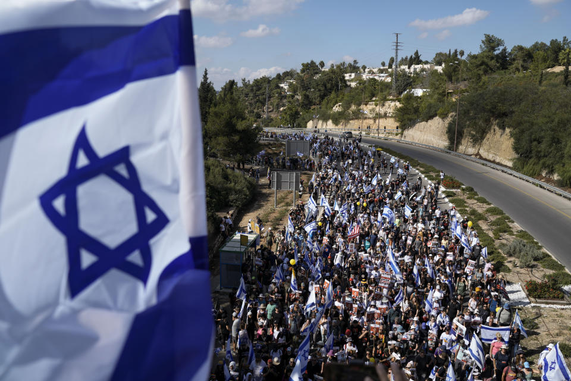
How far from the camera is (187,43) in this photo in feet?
11.6

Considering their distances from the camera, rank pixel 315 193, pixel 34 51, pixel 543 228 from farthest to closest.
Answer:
pixel 315 193
pixel 543 228
pixel 34 51

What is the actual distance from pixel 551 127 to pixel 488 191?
11.8 metres

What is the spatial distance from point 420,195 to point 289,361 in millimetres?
20618

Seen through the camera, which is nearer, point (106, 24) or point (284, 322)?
point (106, 24)

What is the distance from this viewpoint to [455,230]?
1948cm

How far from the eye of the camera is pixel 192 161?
3.50m

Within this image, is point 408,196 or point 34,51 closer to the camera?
point 34,51

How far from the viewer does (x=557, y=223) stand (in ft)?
90.3

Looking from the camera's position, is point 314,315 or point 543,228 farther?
point 543,228

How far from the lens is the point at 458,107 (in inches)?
2287

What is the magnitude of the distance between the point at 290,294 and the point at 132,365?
40.0ft

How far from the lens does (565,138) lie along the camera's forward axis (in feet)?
132

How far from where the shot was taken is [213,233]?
94.6 ft

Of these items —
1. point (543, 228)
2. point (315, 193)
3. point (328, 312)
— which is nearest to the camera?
point (328, 312)

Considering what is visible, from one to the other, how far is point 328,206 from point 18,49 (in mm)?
20604

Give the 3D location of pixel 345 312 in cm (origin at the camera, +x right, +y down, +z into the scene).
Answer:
(165, 338, 1338)

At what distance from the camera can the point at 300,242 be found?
64.2ft

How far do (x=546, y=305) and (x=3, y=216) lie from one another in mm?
18862

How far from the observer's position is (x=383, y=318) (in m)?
13.3

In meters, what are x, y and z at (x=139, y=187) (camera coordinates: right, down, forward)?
(-1.01, -0.02, 3.35)

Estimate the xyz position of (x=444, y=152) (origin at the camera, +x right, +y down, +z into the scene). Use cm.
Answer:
(1836, -436, 5581)

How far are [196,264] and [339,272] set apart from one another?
14112 mm
